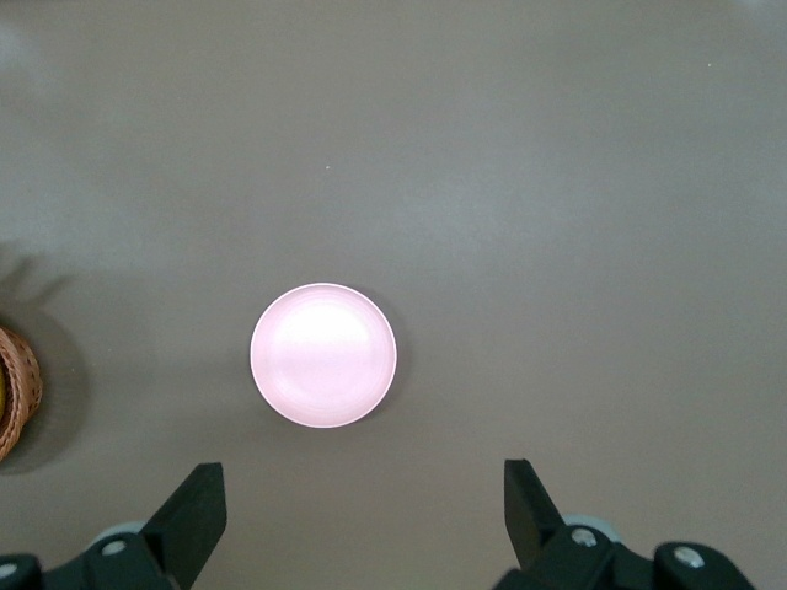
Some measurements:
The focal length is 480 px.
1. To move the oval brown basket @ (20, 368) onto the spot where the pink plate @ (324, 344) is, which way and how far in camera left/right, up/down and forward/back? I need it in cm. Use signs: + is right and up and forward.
37.7, 2.4, 5.9
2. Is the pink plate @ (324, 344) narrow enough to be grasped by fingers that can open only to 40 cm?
yep
